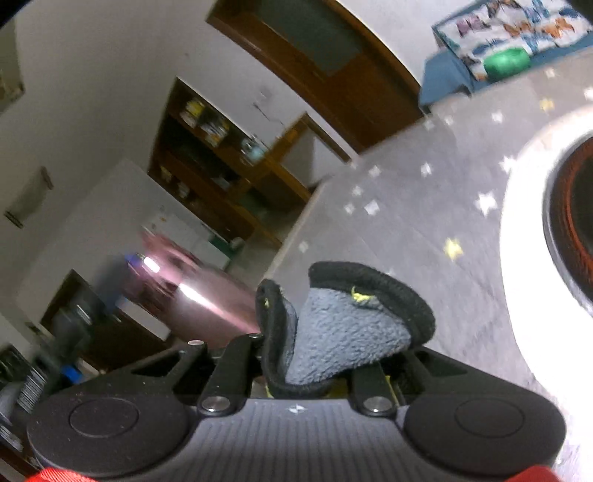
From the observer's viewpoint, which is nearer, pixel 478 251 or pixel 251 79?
pixel 478 251

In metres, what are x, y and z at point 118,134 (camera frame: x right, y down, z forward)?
(-2.660, -1.824, 3.204)

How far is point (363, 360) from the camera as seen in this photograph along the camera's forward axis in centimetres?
6.7

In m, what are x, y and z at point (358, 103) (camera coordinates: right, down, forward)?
(0.571, -1.382, 2.174)

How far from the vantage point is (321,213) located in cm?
53.2

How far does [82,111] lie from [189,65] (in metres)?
1.327

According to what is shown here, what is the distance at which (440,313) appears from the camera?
186 mm

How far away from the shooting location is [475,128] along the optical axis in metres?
0.286

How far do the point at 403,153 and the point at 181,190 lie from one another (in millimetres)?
4695

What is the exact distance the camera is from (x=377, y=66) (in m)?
1.786

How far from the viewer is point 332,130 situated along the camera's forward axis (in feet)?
7.507

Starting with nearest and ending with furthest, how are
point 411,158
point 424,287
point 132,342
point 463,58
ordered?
point 424,287
point 411,158
point 463,58
point 132,342

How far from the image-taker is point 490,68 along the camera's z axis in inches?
31.13

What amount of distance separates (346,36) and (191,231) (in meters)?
3.577

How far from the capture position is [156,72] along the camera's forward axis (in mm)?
2363

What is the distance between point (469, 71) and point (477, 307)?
156.7 cm

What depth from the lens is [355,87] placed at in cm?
205.3

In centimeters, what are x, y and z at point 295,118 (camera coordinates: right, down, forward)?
(-0.2, -127.5, 233.3)

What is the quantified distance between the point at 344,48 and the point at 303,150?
110.8 cm

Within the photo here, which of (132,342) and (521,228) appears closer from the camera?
(521,228)

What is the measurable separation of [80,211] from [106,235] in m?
0.646

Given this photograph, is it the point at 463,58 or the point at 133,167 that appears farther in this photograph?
the point at 133,167

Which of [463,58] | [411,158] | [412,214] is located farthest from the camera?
[463,58]
